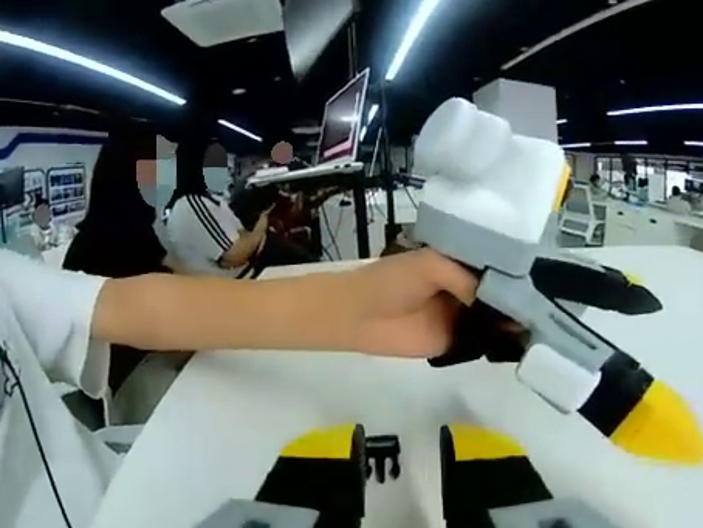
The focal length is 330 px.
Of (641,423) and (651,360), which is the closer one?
(641,423)

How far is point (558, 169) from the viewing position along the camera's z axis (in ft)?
0.379

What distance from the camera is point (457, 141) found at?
127mm

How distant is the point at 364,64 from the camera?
165.60 inches

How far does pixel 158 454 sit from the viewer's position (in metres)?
0.153

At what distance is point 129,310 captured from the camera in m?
0.229

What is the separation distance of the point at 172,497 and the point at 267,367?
0.142 meters

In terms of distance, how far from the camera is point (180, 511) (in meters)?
0.113

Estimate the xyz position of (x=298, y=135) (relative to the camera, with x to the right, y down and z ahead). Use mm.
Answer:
(-975, -2209, 5281)

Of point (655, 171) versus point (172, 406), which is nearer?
point (172, 406)

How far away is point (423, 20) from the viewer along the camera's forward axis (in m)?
2.586

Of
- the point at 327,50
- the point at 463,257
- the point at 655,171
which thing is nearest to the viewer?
the point at 463,257

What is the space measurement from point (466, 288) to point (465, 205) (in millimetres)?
39

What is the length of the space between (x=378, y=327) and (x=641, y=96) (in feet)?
19.437

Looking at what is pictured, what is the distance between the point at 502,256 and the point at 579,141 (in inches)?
247.13

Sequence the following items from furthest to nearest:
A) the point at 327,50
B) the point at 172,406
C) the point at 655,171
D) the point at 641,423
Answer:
the point at 655,171
the point at 327,50
the point at 172,406
the point at 641,423

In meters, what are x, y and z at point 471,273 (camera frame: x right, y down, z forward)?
(0.056, 0.004, 0.146)

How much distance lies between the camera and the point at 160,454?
0.153 metres

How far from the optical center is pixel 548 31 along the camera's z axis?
2448 mm

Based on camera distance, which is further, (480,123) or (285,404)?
(285,404)

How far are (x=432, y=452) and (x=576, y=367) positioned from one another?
0.310 ft

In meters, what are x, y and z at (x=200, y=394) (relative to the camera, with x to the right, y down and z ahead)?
(-0.121, 0.097, 0.220)

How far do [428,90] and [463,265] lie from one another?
19.180 feet
